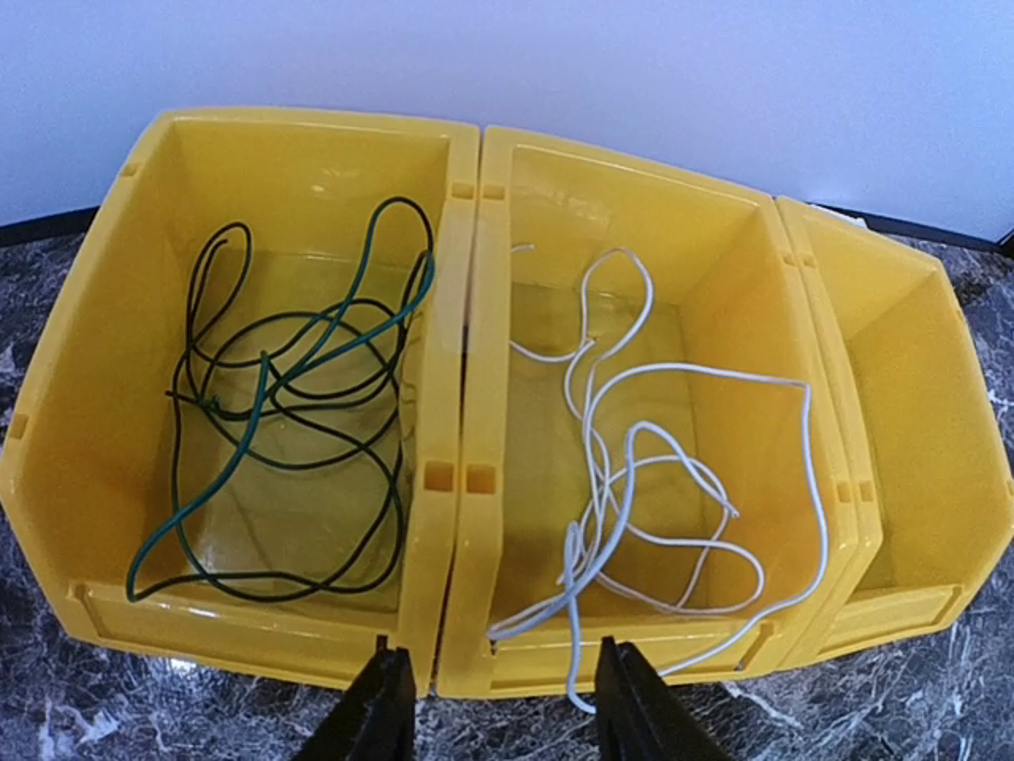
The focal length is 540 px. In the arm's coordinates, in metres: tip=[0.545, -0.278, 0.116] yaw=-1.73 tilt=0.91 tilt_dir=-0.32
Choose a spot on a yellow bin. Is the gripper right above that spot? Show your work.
Yellow bin: at (304, 175)
Spot straight below the gripper: (470, 663)
Offset right in the image ≈ -0.066 m
Offset up in the image ≈ 0.158 m
Image right, in the arm's axes = (cos(yaw), sin(yaw)) = (cos(-1.73), sin(-1.73)) = (-0.159, -0.987)
Image up, in the arm's axes = (-sin(yaw), cos(yaw)) = (0.987, -0.159)
Move = offset right * image right + offset up * image up = -0.066 * (-0.159, -0.987) + 0.158 * (0.987, -0.159) = (0.166, 0.040) m
New position = tip + move = (0.545, -0.278) + (0.166, 0.040) = (0.711, -0.238) m
Distance to move = sqrt(0.166^2 + 0.040^2) = 0.171 m
Lined up (within 0.02 m)? 0.171 >= 0.02, so no
